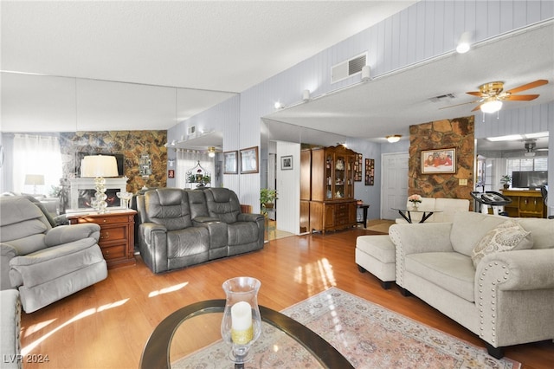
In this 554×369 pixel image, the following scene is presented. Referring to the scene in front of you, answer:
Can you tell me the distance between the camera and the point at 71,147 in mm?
3576

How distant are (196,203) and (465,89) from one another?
4.17 metres

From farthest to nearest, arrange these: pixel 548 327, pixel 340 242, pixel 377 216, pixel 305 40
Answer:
pixel 377 216 > pixel 340 242 > pixel 305 40 > pixel 548 327

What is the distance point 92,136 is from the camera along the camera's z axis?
146 inches

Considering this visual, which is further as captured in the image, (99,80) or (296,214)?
(296,214)

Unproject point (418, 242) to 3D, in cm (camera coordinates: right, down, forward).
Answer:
(146, 60, 255)

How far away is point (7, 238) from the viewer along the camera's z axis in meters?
2.39

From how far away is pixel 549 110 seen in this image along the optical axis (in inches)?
155

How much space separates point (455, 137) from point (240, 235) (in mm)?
4467

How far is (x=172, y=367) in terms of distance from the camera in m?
1.08

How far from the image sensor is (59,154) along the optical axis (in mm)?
3496

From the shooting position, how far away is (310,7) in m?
2.46

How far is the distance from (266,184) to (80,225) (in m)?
2.89

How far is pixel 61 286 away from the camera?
2.28 metres

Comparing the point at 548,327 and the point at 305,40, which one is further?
the point at 305,40

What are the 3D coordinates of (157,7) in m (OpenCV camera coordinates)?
(-1.16, -1.71, 2.39)

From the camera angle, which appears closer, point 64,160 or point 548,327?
point 548,327

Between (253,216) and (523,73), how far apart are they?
3.84 meters

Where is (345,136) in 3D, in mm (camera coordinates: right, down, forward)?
(1828, -1276, 6570)

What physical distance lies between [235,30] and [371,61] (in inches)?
62.9

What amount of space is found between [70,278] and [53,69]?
9.88 ft

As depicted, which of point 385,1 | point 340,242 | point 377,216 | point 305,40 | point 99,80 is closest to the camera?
point 385,1

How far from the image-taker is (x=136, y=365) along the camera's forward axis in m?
1.58
